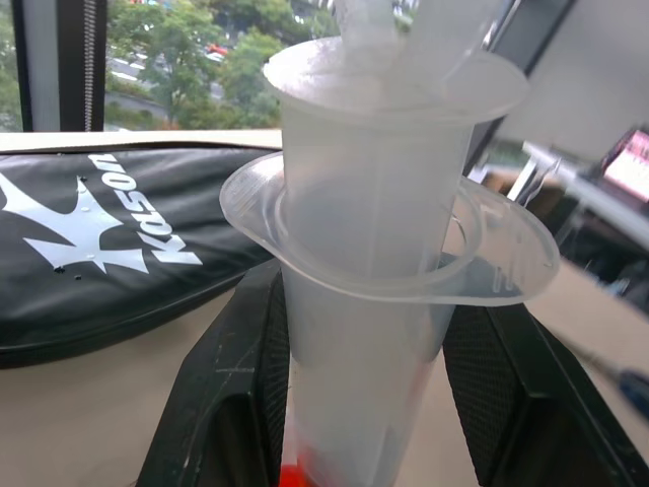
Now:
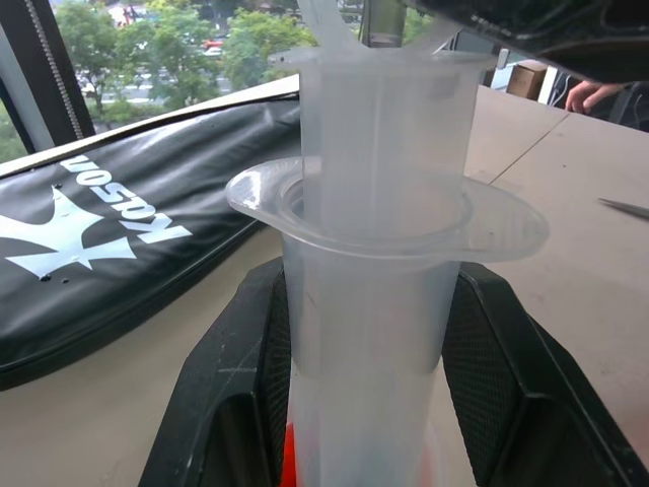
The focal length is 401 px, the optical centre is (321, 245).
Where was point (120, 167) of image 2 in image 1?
[145, 178]
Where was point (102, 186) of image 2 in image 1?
[126, 192]
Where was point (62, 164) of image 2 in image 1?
[90, 158]
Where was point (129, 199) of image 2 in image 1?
[149, 212]
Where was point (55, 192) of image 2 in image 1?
[79, 184]
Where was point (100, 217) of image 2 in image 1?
[120, 223]
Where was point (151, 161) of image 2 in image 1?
[172, 179]
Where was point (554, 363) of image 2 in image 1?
on the gripper
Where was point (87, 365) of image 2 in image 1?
[84, 365]
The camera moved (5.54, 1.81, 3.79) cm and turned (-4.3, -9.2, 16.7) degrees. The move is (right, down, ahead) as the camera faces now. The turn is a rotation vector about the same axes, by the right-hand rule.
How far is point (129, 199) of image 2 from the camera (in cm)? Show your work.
Same point in image 1: (149, 212)
Lens distortion: small
With the camera's turn undone = (149, 212) rotated by (4.3, 9.2, -16.7) degrees = (213, 224)
Disparity in x = 213 - 129 = 84 px
Pixels from centre = 213 - 321 = -108 px
Depth = (focal length * move right - pixels from centre * move ahead) / disparity = (401 * 5.54 - (-108) * 3.79) / 84 = (2221.54 - (-409.32)) / 84 = 2630.86 / 84 = 31.3 cm
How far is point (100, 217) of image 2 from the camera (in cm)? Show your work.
Same point in image 1: (120, 223)
Lens distortion: small
With the camera's turn undone = (120, 223) rotated by (4.3, 9.2, -16.7) degrees = (192, 242)
Disparity in x = 192 - 100 = 92 px
Pixels from centre = 192 - 321 = -129 px
Depth = (focal length * move right - pixels from centre * move ahead) / disparity = (401 * 5.54 - (-129) * 3.79) / 92 = (2221.54 - (-488.91)) / 92 = 2710.45 / 92 = 29.5 cm
